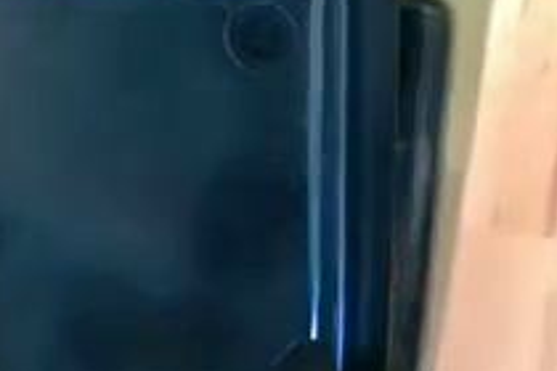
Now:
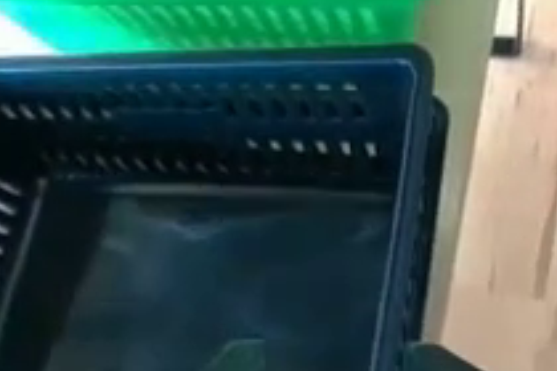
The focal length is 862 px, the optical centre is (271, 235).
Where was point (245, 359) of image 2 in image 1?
on the gripper
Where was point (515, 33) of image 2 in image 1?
out of view
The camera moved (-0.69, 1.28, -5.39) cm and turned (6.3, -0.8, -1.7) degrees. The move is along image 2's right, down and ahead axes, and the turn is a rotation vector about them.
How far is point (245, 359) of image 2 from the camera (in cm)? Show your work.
Same point in image 1: it moves with the camera, so can't triangulate
Depth by eye ≈ 9.8 cm
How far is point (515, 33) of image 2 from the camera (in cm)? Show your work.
Same point in image 1: out of view, so can't triangulate
Depth by eye ≈ 44.3 cm
